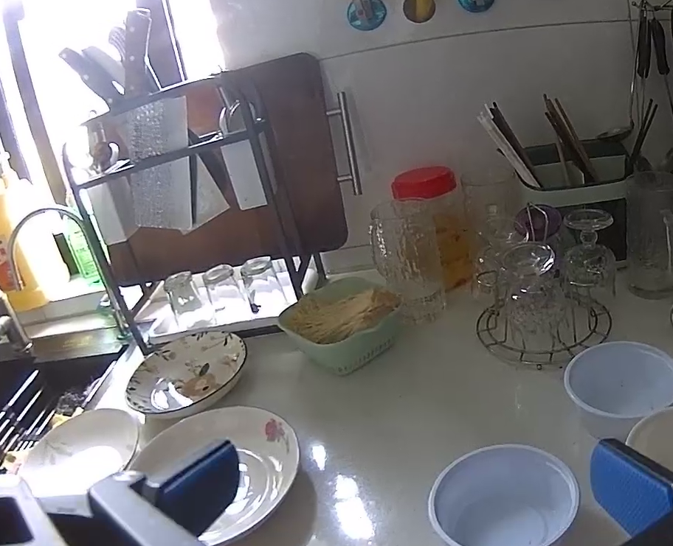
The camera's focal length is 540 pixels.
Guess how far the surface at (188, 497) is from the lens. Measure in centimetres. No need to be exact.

About 11 cm from the camera.

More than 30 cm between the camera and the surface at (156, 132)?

Yes.

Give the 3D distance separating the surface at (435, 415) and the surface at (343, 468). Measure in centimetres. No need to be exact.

They're about 12 cm apart.

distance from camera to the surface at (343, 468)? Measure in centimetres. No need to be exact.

Somewhere near 52 cm.

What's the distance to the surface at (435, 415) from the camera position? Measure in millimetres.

Its depth is about 561 mm.

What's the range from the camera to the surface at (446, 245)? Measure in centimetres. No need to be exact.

77 cm or so.

